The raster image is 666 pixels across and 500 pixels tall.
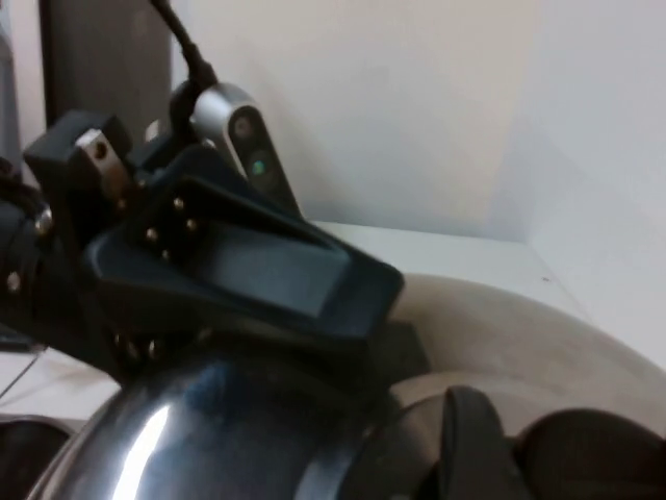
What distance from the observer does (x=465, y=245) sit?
35.73 inches

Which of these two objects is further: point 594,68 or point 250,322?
point 594,68

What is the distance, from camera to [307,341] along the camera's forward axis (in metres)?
0.14

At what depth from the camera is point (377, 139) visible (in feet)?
3.04

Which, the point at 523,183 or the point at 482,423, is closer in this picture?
the point at 482,423

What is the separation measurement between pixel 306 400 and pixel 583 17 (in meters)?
0.79

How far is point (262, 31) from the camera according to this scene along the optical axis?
860 millimetres

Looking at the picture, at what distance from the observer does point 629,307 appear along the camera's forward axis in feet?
2.34

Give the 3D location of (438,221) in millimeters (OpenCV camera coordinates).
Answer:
(168, -66, 983)

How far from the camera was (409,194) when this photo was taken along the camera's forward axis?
0.96 meters

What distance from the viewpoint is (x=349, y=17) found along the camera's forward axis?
2.799ft

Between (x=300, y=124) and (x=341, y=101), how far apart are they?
2.67 inches

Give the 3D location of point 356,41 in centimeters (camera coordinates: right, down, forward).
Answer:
(3.5, -30.4, 86.7)

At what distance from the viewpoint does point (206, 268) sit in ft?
0.52

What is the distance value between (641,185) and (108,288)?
675 millimetres

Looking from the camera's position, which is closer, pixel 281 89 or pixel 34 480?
pixel 34 480

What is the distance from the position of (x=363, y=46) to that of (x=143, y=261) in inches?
30.83

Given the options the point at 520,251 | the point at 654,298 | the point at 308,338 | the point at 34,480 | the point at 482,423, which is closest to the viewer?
the point at 482,423

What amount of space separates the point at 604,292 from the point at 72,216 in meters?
0.71

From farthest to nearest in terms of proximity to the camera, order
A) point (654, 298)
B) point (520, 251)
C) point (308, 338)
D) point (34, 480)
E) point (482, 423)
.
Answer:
1. point (520, 251)
2. point (654, 298)
3. point (34, 480)
4. point (308, 338)
5. point (482, 423)

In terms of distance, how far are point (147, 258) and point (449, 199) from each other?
2.781ft

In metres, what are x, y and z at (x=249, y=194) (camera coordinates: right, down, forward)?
(-0.021, -0.018, 0.162)

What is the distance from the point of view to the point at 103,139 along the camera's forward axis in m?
0.16
